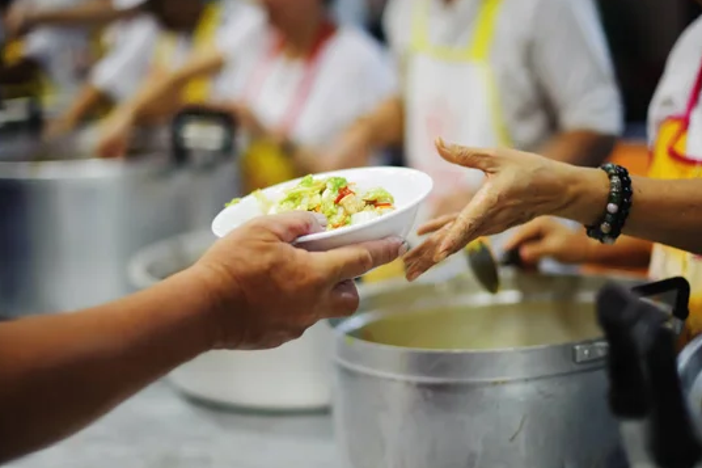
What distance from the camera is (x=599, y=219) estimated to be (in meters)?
0.91

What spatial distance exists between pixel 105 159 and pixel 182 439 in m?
0.82

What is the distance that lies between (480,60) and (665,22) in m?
1.82

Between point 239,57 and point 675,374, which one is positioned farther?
point 239,57

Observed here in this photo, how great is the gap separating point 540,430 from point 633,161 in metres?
1.52

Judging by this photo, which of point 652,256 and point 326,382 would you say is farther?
point 326,382

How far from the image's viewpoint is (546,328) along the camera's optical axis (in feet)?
3.91

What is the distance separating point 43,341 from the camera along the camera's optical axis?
27.0 inches

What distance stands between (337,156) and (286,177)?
178mm

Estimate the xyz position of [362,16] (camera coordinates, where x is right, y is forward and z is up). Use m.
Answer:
(0.04, 3.34, 0.77)

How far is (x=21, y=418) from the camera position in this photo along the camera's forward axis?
664 mm

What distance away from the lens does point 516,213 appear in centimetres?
88

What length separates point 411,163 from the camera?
1.84 metres

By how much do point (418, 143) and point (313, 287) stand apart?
39.9 inches

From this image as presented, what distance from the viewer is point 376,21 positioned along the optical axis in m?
3.73

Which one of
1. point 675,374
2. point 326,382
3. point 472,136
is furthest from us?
point 472,136

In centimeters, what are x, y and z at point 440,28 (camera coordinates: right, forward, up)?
(16, 170, 37)

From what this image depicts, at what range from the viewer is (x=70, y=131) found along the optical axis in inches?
94.0

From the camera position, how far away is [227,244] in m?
0.80

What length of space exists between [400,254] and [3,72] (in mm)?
2555

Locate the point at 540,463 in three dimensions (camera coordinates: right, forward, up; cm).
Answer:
(18, 90, -22)

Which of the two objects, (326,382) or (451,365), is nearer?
(451,365)

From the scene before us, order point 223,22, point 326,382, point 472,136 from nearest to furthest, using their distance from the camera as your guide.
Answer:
point 326,382 → point 472,136 → point 223,22
